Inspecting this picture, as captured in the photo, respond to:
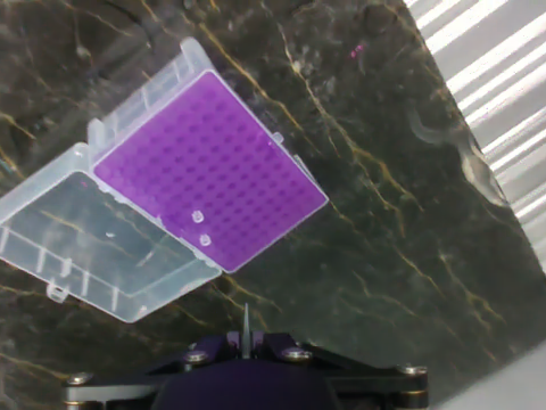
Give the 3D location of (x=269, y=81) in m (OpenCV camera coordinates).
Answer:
(-0.002, -0.074, 0.307)

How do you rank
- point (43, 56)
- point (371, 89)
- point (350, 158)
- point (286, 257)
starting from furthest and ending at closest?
point (286, 257), point (350, 158), point (371, 89), point (43, 56)

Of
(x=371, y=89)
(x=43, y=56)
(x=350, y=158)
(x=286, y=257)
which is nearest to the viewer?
(x=43, y=56)

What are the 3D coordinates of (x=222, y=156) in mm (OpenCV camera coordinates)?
(-27, -26, 276)

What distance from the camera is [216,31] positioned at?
0.281 meters

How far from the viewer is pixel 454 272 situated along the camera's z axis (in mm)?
463

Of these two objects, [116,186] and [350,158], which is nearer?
[116,186]

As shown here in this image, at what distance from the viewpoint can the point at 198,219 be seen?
292 millimetres

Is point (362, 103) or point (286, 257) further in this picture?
point (286, 257)

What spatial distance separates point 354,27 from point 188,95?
114 mm

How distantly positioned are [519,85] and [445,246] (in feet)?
0.465

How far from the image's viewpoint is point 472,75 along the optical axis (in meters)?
0.348

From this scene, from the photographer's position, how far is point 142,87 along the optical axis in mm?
284

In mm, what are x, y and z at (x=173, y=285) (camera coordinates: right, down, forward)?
(-71, 57, 364)

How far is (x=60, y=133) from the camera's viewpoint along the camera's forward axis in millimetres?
288

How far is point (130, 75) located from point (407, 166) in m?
0.205

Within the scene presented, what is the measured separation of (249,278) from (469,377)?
0.327m

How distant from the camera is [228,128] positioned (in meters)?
0.267

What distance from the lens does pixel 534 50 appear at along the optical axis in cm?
35.1

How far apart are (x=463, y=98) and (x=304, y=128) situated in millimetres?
114

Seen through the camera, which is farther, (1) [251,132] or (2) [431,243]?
(2) [431,243]

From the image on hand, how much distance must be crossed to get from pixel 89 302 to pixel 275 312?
0.511ft

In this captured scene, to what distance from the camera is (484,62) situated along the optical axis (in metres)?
0.344
